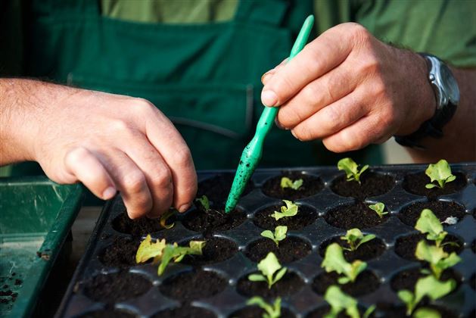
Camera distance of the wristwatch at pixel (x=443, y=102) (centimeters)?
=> 78.3 cm
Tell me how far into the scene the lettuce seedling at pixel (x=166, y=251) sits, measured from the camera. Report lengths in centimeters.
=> 58.1 cm
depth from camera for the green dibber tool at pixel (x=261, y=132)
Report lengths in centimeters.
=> 64.5 cm
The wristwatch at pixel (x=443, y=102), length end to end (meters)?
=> 0.073 m
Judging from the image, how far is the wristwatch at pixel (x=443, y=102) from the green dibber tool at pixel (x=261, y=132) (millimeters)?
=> 211 mm
